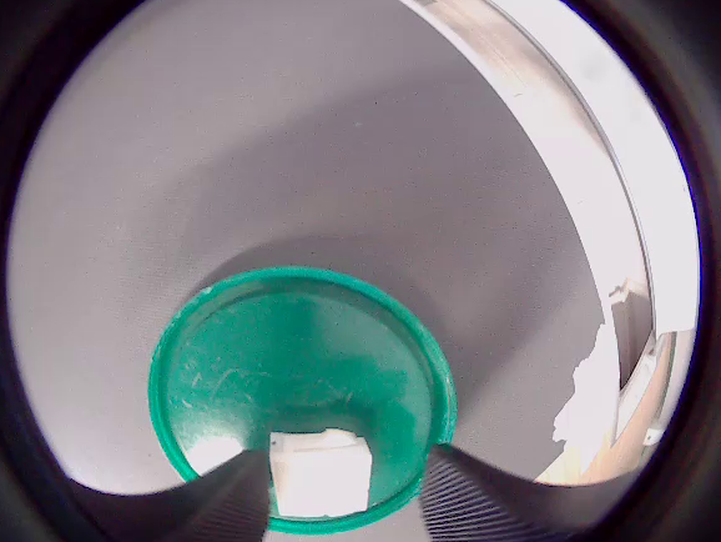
From this vantage point, how far off is the spot near x=318, y=470?
6.9 centimeters

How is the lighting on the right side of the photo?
It is very bright there, with some pale areas washed out to white.

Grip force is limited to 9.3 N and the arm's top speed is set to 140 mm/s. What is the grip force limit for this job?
9.3 N

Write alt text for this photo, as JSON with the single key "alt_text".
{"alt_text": "Wrist camera view of a white block resting in a round green dish on a grey surface, with dark gripper fingers at the bottom edge."}

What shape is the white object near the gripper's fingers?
Blocky, roughly rectangular

